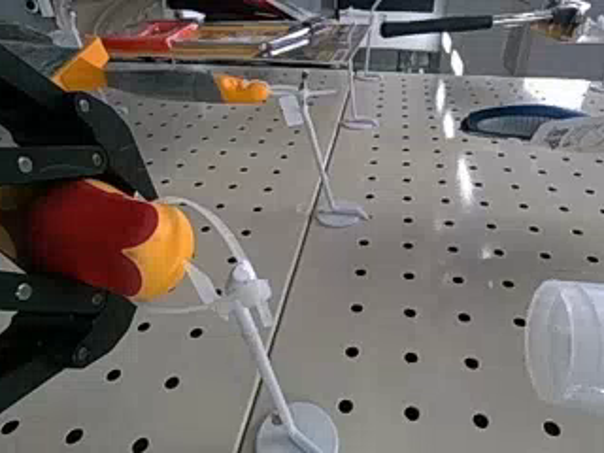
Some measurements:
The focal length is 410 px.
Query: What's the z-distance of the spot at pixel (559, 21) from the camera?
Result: Roughly 44.5 centimetres
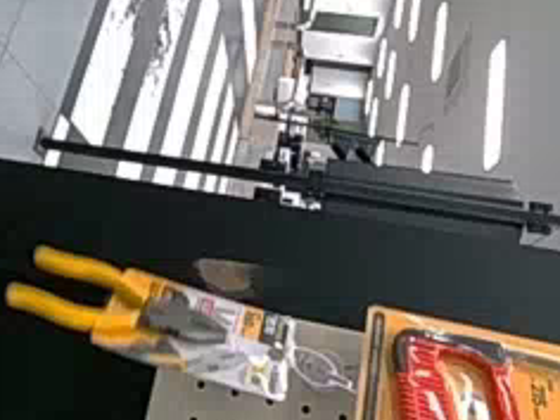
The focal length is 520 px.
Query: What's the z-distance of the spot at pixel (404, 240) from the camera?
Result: Roughly 48.5 centimetres
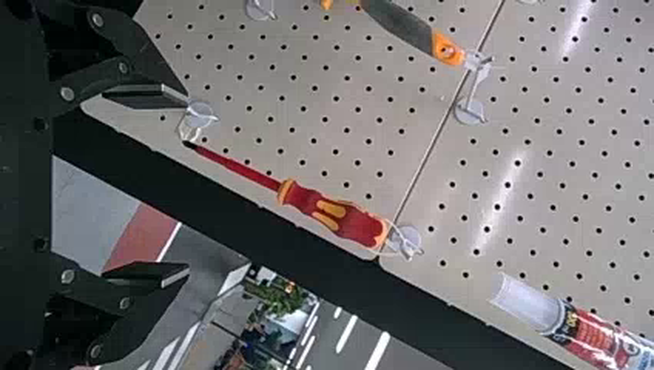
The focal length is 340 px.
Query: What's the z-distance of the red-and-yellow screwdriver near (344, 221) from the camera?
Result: Roughly 28.3 centimetres
